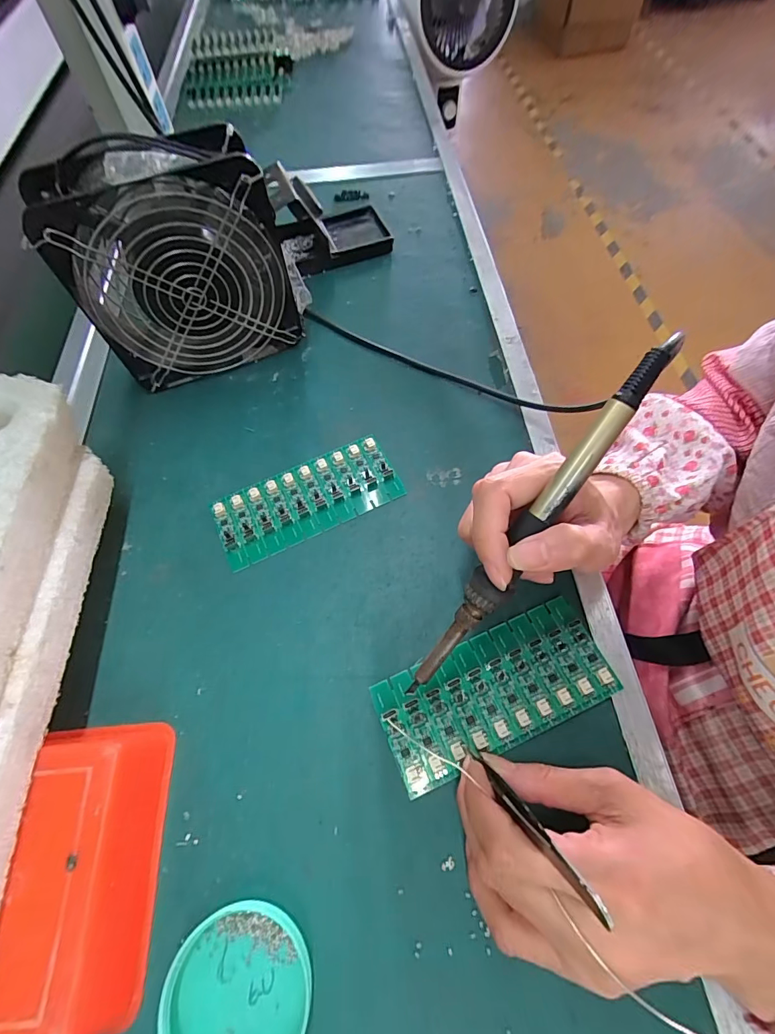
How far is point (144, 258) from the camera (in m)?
0.301
